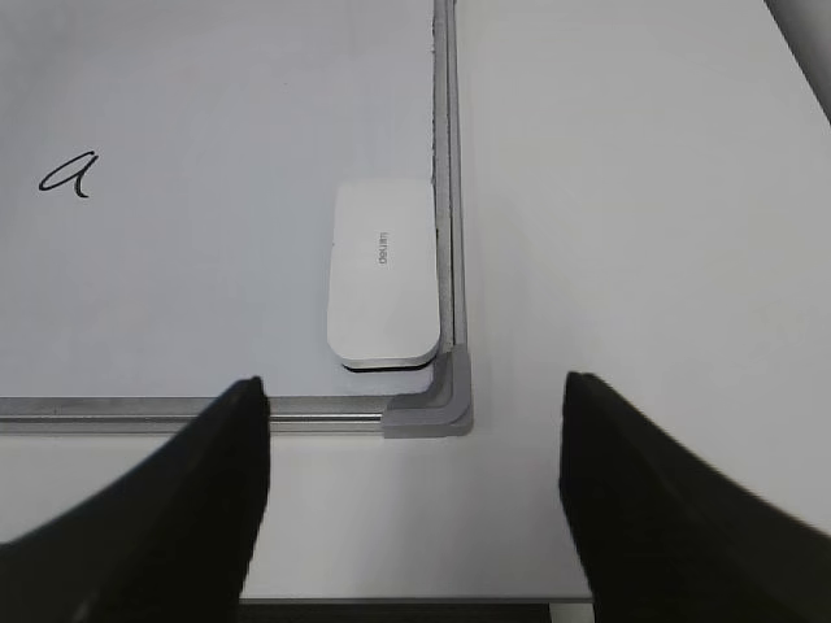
The breadth of the eraser seen at (383, 273) is about 0.065 meters.
